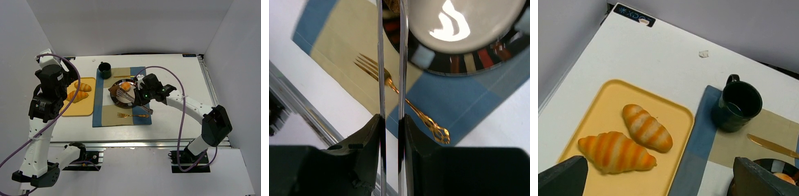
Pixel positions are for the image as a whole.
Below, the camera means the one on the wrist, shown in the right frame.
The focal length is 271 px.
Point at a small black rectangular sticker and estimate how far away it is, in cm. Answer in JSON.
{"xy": [631, 14], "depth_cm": 71.5}
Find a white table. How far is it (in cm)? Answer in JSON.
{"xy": [660, 61], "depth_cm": 67.0}
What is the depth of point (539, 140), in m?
0.538
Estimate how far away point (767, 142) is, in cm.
62.9
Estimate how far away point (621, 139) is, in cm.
52.4
